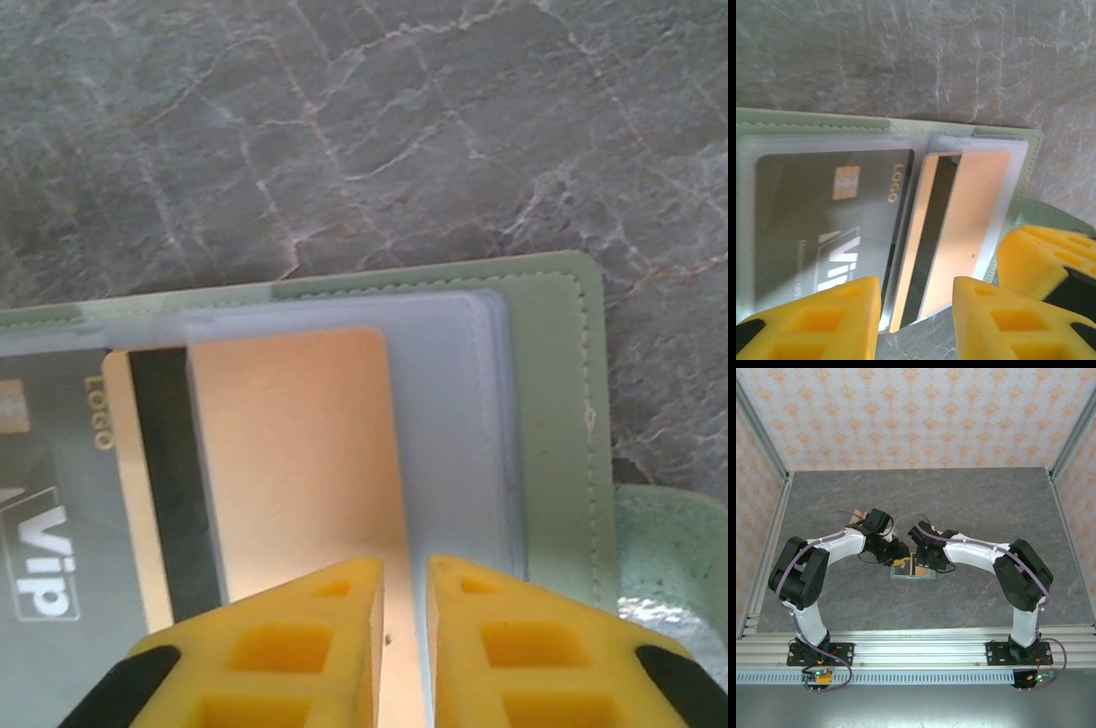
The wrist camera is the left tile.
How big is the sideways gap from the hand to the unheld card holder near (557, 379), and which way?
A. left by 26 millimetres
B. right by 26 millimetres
B
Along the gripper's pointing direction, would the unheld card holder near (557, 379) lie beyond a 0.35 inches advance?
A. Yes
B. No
A
